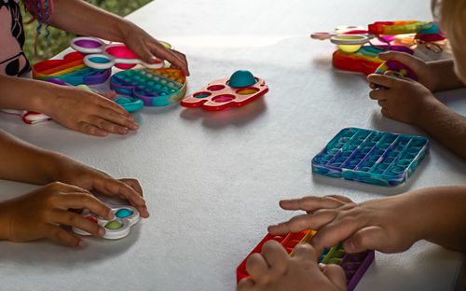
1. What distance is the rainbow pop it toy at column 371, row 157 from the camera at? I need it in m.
1.095 m
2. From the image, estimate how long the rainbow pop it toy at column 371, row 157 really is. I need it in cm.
14.0 cm
